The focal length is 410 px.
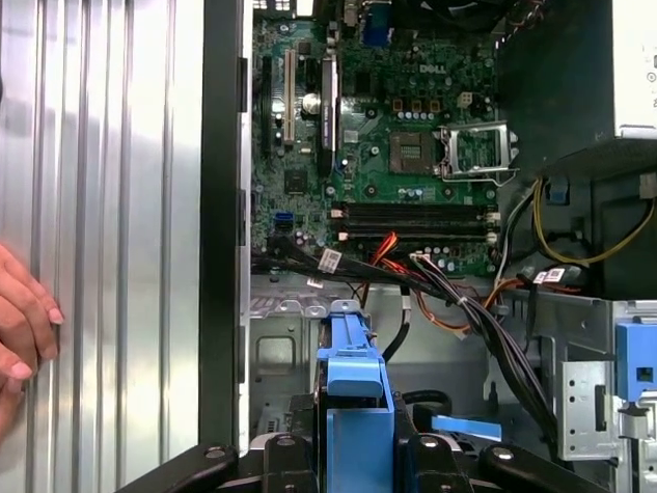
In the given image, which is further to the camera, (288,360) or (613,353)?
(288,360)

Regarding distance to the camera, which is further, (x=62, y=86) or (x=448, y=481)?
(x=62, y=86)

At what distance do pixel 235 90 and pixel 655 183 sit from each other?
1.122ft

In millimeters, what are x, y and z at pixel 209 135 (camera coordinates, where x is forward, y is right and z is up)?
(224, -65, 61)

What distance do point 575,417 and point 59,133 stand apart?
47.6cm

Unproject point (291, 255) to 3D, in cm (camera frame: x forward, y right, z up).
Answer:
(33.0, -3.0, -0.7)

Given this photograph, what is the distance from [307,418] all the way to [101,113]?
378 mm

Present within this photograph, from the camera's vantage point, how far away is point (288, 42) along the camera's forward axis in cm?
39.0

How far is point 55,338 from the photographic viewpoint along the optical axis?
14.80 inches

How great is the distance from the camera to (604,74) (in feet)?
0.910

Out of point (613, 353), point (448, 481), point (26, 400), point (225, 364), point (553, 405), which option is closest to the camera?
point (448, 481)

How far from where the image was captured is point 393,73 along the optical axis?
0.398m

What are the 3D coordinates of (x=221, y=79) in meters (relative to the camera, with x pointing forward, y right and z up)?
(0.226, -0.059, 0.092)

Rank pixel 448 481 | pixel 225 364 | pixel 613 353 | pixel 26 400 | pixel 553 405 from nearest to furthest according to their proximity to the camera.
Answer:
pixel 448 481 < pixel 225 364 < pixel 613 353 < pixel 553 405 < pixel 26 400

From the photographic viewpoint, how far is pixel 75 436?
1.232 ft

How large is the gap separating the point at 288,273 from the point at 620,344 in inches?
10.18

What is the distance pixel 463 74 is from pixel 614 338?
27.4 cm

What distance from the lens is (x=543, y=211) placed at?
41.8 cm

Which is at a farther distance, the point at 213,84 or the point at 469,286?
the point at 469,286

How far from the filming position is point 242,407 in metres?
0.227

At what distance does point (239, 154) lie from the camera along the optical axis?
23.0cm

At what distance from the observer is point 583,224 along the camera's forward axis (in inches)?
16.53

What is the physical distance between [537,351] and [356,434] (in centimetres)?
25.8
